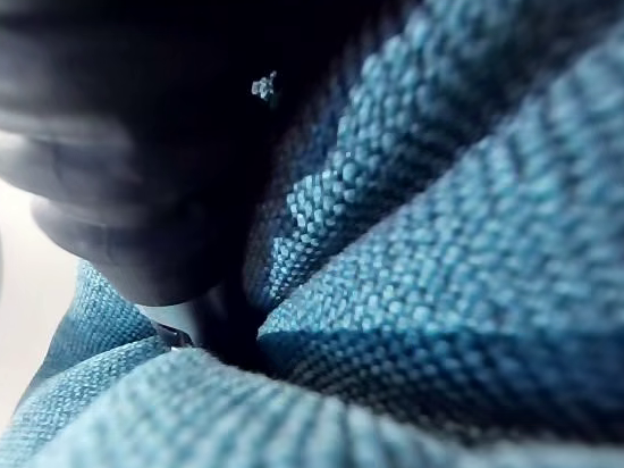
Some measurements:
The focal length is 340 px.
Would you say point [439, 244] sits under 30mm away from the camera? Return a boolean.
false
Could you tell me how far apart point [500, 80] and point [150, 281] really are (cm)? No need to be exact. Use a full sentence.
Measured in 3D, the distance from point [500, 80] to point [150, 281] is 7cm.
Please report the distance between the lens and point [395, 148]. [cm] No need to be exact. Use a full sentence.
The distance from the camera to point [395, 148] is 5cm.
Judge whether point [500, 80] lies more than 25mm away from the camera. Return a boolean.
true
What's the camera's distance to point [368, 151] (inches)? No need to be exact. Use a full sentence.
From the viewpoint of this photo, point [368, 151] is 2in away.
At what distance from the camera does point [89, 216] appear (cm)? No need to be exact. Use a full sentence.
Point [89, 216] lies at roughly 6cm from the camera.
